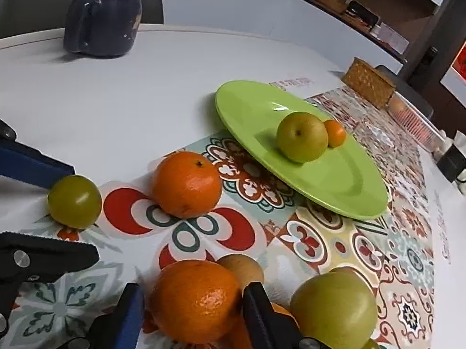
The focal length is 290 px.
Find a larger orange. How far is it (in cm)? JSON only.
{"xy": [195, 299], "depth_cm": 10.9}
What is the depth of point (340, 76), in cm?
81.5
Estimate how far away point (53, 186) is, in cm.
14.1
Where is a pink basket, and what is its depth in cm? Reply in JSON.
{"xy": [402, 112], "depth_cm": 70.3}
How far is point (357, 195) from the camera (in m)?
0.259
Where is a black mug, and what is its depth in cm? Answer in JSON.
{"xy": [103, 18], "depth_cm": 25.3}
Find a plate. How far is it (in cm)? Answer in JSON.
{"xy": [345, 182], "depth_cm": 28.1}
